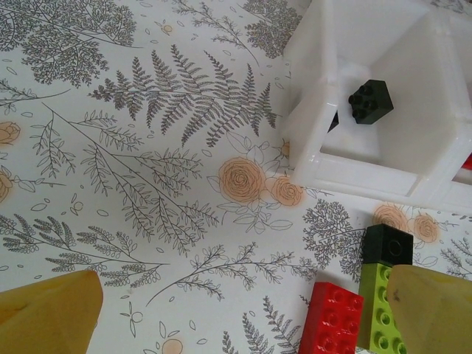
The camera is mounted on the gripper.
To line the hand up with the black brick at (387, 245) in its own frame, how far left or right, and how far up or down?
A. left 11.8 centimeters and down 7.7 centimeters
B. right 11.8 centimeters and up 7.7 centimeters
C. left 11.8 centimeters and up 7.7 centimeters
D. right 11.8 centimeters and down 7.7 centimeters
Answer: D
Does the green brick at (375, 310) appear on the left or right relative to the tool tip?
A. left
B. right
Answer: B
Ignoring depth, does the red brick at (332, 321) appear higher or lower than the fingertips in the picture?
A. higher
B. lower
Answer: B
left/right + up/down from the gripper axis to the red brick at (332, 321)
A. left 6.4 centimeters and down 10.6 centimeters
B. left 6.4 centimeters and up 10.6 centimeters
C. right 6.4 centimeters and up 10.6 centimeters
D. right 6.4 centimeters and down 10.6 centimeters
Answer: D
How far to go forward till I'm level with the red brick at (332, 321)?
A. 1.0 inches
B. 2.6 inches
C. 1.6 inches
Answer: B
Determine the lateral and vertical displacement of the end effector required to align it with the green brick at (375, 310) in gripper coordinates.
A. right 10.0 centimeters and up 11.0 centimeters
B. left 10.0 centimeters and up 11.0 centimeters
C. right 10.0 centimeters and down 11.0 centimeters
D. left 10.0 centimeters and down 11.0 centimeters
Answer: C
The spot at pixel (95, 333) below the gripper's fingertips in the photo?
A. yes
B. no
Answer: A
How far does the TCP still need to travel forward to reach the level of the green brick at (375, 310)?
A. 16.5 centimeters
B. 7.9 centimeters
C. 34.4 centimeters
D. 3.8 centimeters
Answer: B
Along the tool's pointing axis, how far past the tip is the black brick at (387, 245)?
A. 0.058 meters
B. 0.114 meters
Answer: B
